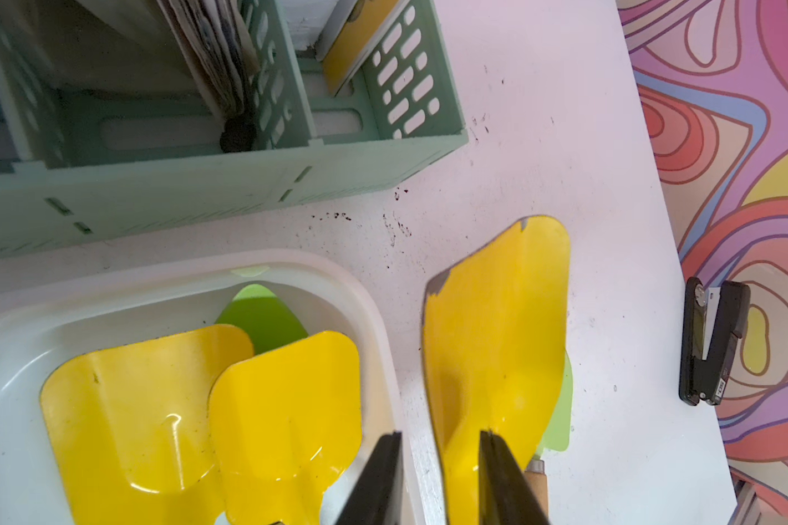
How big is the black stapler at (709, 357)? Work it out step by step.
True span ≈ 13.6 cm
Endpoints: (705, 400), (718, 288)
Apparent span = √((718 − 705)² + (400 − 288)²) = 113 px
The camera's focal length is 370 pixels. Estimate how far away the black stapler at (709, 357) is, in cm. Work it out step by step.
Depth = focal length × true span ÷ apparent span = 370 × 13.6 ÷ 113 = 44.5 cm
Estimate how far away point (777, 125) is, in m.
0.452
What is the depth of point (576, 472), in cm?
34.1
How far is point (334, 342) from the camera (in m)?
0.187
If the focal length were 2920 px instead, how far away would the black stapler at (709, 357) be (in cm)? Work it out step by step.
Depth = focal length × true span ÷ apparent span = 2920 × 13.6 ÷ 113 = 351.4 cm
